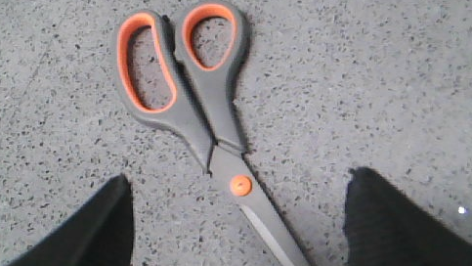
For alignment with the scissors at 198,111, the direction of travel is left.
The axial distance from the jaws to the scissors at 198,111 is 12.3 cm.
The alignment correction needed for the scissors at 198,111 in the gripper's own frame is 2.1 cm to the left and 3.1 cm down.
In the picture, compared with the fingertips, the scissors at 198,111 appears higher.
